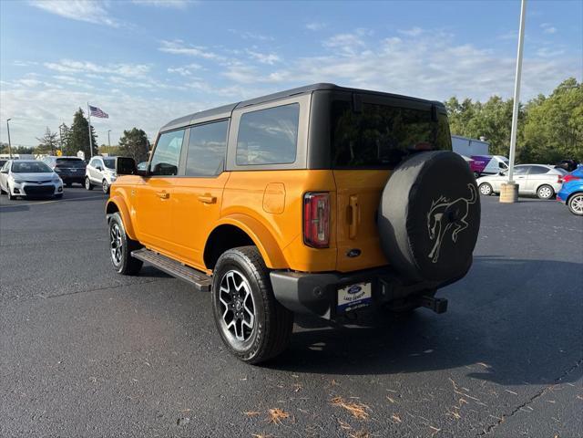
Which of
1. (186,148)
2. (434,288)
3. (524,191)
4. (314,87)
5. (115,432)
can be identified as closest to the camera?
(115,432)

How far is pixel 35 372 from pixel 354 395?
2366 millimetres

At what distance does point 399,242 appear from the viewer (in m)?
2.81

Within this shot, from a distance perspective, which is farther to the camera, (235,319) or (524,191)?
(524,191)

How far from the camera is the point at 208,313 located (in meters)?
4.29

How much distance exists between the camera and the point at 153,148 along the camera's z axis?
5121 millimetres

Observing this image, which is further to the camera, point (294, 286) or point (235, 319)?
point (235, 319)

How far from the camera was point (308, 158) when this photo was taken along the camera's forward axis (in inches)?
110

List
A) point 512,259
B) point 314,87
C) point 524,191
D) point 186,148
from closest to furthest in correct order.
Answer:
point 314,87, point 186,148, point 512,259, point 524,191

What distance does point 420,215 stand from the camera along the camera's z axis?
2789 millimetres

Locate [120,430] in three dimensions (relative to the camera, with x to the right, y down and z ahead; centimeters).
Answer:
(-101, 125, 242)

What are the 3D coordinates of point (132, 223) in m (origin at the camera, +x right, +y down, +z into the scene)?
(-2.08, 0.05, 5.37)

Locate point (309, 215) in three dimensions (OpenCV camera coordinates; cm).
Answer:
(12, -2, 272)

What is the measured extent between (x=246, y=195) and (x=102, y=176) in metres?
17.8

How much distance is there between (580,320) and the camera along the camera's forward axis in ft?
13.6

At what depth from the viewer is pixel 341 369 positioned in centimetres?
317

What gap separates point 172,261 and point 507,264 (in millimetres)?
5020

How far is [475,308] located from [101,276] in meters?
4.81

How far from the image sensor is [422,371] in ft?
10.3

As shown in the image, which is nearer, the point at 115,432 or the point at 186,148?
the point at 115,432

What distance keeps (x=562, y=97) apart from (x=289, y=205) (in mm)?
61395

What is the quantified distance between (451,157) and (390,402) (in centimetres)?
176

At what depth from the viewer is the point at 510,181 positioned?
53.5 feet
